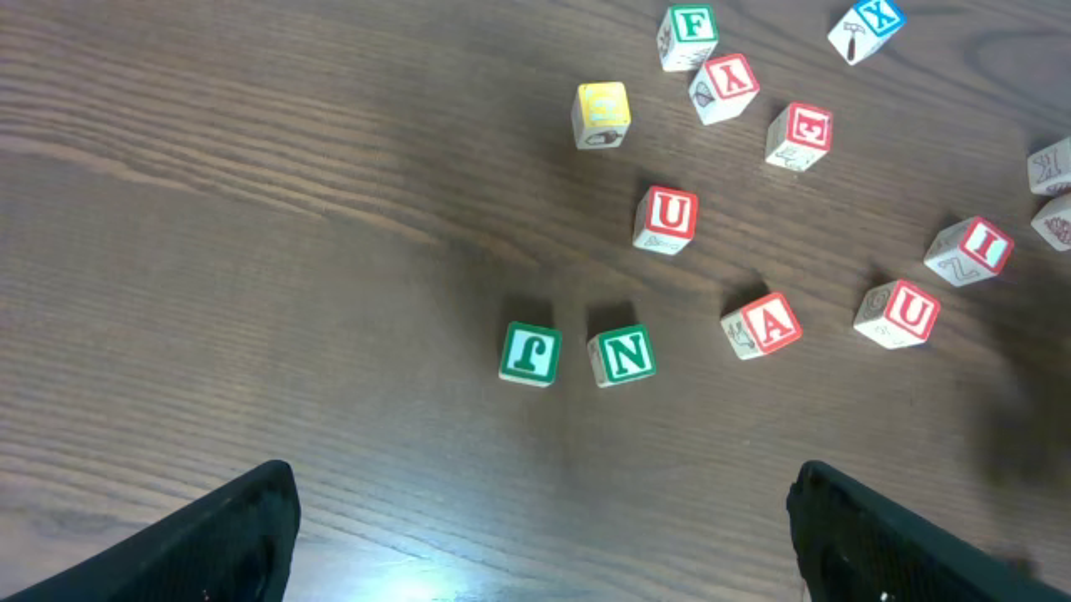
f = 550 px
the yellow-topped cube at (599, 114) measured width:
37 mm.
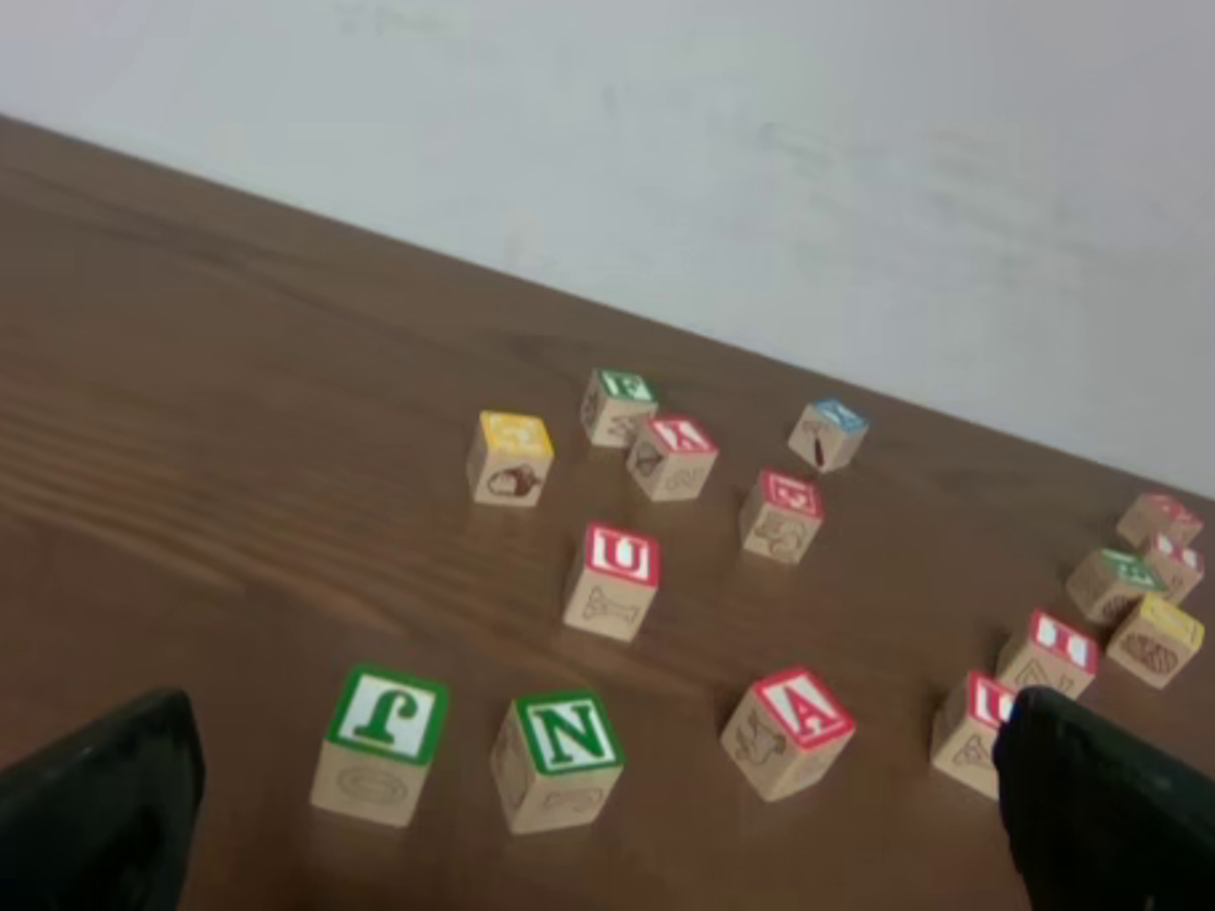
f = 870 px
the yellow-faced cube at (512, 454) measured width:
36 mm.
